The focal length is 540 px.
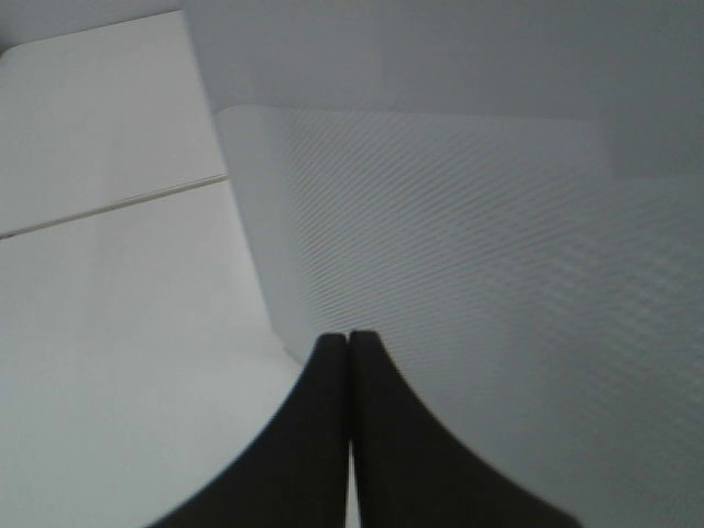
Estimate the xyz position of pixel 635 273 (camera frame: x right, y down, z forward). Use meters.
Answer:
(0.068, 0.008, 0.130)

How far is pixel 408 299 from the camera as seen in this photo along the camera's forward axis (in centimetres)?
21.1

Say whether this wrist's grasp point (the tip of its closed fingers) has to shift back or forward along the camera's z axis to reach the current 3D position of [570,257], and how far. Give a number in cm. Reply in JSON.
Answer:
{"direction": "forward", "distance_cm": 2.1}

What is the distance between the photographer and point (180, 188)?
1.728 ft

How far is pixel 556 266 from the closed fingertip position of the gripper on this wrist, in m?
0.066

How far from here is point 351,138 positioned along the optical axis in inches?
7.18

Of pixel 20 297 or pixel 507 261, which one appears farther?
pixel 20 297

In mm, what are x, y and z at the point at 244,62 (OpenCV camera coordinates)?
(-39, -66, 203)

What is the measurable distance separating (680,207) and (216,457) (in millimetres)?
272

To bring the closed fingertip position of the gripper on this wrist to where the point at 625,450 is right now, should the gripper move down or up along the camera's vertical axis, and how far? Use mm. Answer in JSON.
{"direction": "down", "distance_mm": 31}

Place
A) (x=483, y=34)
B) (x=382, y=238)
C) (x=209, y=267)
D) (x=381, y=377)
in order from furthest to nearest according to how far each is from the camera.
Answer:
(x=209, y=267) > (x=382, y=238) > (x=483, y=34) > (x=381, y=377)

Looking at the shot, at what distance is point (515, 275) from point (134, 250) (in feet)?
1.247

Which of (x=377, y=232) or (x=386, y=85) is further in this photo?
(x=377, y=232)

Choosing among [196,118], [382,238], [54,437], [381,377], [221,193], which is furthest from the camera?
[196,118]

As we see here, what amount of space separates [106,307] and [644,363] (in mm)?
376

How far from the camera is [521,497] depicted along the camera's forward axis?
62 mm

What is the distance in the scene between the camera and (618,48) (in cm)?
10.7

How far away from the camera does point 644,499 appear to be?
169 mm

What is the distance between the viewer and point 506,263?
0.160 metres

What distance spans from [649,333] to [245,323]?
0.287m

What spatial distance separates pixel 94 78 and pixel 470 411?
2.438 ft

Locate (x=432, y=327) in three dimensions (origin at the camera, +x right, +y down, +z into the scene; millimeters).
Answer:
(32, 33, 208)

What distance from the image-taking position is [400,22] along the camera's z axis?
14.1 cm

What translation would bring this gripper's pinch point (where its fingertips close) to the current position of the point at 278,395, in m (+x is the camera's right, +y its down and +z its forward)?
(-0.043, 0.063, 0.210)

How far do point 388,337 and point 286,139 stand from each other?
0.313 ft

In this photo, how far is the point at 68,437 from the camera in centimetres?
33.0

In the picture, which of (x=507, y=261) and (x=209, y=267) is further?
(x=209, y=267)
